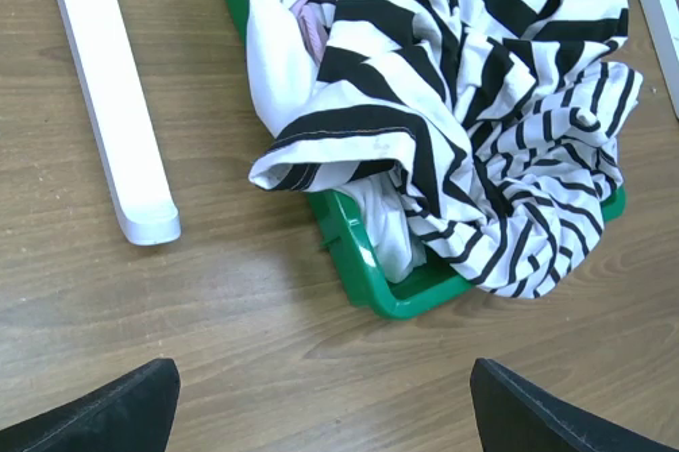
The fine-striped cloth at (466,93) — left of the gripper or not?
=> no
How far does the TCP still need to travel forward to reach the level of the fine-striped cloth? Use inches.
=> 10.6 inches
